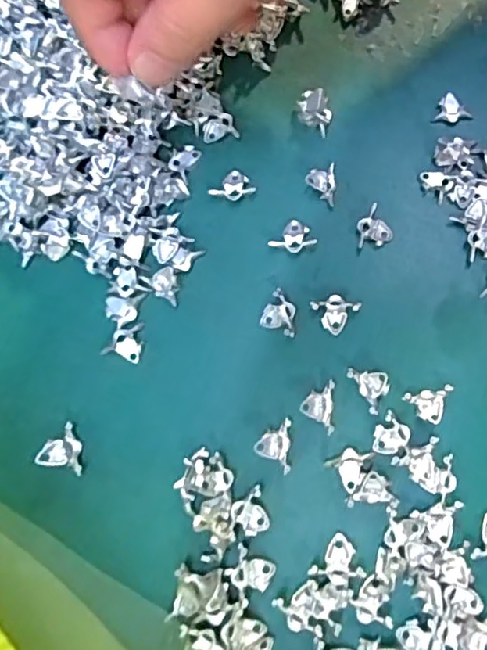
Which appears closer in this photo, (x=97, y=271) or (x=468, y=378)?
(x=468, y=378)

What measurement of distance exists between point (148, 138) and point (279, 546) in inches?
6.34

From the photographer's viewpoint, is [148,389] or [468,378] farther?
[148,389]

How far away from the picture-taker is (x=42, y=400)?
0.794ft

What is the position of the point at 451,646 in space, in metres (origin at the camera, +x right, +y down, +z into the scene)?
(0.070, 0.103, 0.199)

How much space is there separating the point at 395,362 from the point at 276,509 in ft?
0.216

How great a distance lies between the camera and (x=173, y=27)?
6.89 inches

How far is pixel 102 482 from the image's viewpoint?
23.4 centimetres

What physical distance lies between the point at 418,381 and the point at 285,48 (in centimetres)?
15.1

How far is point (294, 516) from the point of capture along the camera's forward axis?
0.218 meters

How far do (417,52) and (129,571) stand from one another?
0.227 meters

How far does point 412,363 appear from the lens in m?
0.216

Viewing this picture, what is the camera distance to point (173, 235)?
234 millimetres

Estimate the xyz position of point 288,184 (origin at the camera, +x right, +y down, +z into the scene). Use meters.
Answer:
(0.019, -0.058, 0.232)

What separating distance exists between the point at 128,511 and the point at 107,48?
15.8 centimetres

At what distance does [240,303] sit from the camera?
0.760 feet

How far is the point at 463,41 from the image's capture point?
0.223 m

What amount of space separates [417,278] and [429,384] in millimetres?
41

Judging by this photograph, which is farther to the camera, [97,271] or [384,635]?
[97,271]

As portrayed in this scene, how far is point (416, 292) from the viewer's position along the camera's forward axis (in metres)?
0.219

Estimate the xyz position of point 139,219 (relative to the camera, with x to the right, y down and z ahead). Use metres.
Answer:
(-0.038, -0.043, 0.235)
